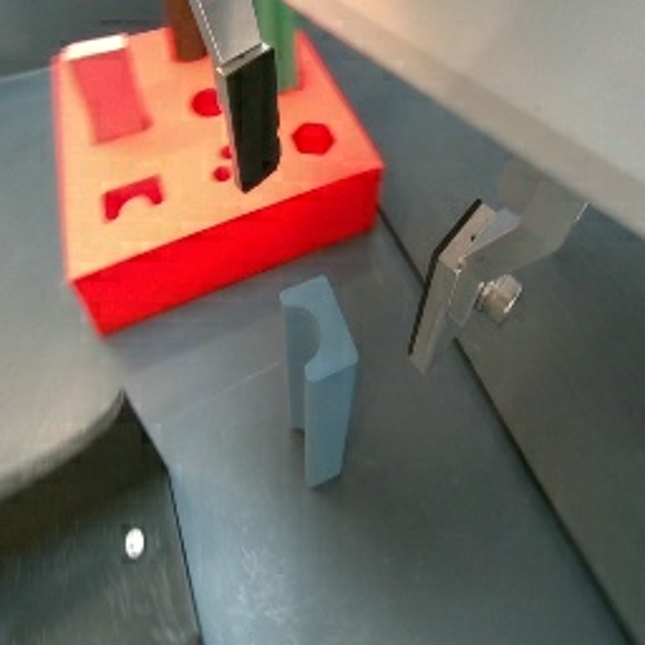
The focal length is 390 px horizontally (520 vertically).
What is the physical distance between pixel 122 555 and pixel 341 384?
0.147 meters

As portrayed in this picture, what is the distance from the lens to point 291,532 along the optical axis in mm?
230

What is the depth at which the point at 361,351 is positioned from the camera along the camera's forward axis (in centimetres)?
28.7

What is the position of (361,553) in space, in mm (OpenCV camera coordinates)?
(27, 100, 226)

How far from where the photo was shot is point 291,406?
24.0 cm

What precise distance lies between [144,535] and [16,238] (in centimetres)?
23.9

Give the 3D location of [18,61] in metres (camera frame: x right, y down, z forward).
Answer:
(-0.331, -0.218, 0.435)

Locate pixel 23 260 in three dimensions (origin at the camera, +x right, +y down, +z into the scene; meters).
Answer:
(-0.238, -0.038, 0.318)

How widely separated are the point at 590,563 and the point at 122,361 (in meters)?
0.308

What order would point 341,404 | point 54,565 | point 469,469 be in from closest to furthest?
point 341,404 → point 54,565 → point 469,469

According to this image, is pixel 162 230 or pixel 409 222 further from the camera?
pixel 409 222

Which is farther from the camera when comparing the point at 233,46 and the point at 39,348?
the point at 39,348

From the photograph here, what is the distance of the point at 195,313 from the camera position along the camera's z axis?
0.979 ft

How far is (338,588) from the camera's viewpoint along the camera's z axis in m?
0.217

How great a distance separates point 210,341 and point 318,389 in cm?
14.4

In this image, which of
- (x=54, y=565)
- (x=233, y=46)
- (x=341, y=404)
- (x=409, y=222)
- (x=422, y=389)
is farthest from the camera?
(x=409, y=222)

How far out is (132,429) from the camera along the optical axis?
19.5 centimetres

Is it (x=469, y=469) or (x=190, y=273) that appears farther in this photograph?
(x=190, y=273)

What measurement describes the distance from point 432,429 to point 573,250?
0.394ft

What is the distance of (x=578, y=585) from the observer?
0.722 feet

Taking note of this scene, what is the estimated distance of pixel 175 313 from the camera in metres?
0.298

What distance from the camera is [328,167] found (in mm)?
300

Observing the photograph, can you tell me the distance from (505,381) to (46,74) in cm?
52.6
